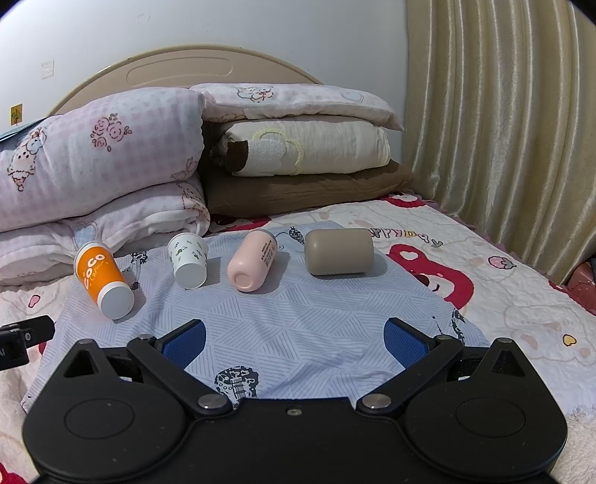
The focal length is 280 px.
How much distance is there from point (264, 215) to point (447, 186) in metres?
0.900

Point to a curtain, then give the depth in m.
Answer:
(503,130), 0.728 m

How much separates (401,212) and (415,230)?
4.26 inches

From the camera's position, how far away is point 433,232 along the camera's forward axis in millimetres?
684

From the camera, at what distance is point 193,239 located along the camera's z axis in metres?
0.453

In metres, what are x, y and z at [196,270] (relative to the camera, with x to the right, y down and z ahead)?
(-0.156, 0.019, 0.414)

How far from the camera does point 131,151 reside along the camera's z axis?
42.3 cm

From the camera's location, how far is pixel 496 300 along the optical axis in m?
0.438

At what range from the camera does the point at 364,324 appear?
1.215ft

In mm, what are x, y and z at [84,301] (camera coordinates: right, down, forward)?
(-376, 76, 383)

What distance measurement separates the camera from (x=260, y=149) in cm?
62.2

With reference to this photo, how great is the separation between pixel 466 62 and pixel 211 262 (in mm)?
1228

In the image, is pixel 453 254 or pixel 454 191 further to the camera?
pixel 454 191

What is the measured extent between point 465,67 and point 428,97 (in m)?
0.262

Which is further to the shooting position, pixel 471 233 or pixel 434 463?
pixel 471 233

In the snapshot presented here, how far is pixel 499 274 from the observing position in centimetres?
51.3

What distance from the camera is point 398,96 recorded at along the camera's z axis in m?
1.214

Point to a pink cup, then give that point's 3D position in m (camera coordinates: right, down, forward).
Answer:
(251, 261), at (-0.066, 0.004, 0.410)

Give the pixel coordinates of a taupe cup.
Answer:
[339, 251]

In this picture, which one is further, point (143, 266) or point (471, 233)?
point (471, 233)
